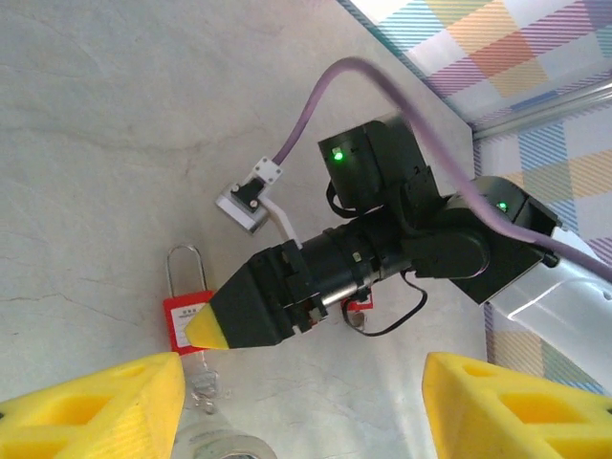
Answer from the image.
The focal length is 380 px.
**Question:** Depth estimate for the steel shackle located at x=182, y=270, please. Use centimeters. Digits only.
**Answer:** 32.4

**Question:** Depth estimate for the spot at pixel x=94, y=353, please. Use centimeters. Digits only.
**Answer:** 26.7

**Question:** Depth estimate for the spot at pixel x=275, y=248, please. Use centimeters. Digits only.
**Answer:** 26.3

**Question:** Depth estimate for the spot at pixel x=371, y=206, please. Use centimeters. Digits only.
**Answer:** 26.7

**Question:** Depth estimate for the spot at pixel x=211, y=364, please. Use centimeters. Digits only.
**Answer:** 32.8

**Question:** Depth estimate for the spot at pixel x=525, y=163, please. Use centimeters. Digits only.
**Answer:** 83.9

